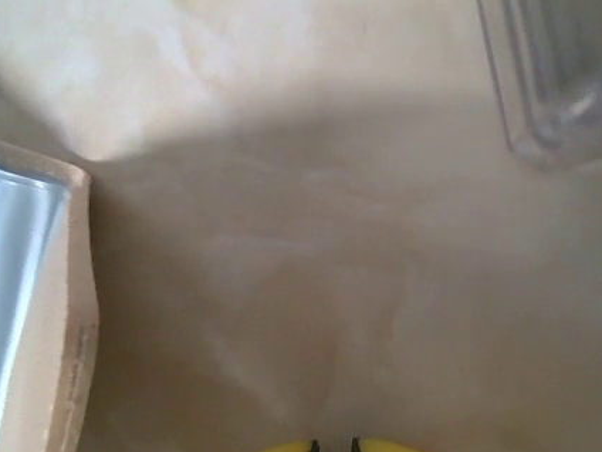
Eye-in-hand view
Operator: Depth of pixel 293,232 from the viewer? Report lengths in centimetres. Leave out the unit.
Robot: 9.7
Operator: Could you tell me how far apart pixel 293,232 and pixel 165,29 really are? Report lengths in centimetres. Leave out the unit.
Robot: 4.7
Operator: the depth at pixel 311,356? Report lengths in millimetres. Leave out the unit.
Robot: 96
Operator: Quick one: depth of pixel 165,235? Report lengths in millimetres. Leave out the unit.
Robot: 110
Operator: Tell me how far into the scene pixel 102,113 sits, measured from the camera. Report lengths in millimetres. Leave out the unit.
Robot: 117
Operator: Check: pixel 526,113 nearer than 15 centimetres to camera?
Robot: Yes
